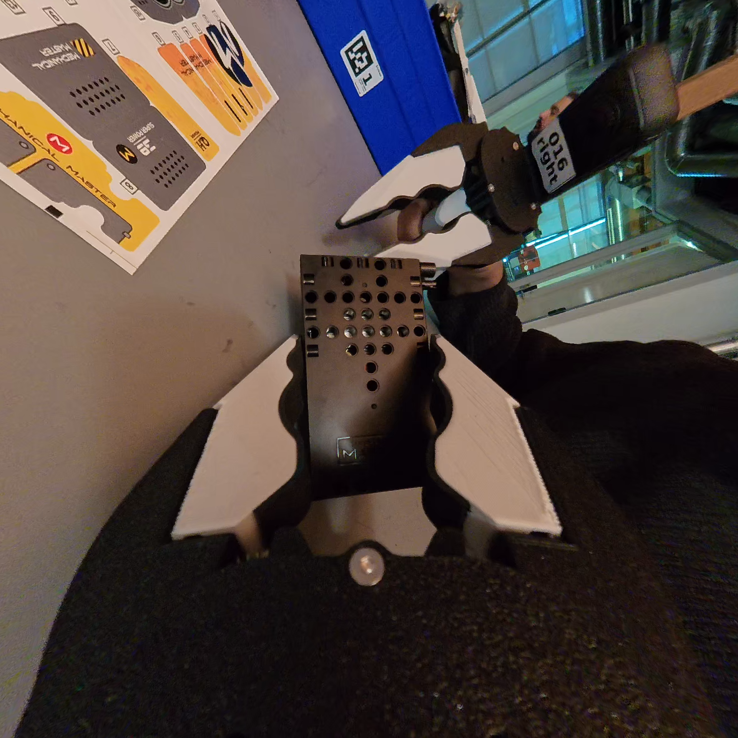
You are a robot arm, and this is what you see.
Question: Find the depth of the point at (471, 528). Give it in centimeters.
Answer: Roughly 6.6 centimeters from the viewpoint.

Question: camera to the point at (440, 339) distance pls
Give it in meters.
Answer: Its depth is about 0.128 meters.

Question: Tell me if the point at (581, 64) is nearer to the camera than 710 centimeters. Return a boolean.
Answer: True

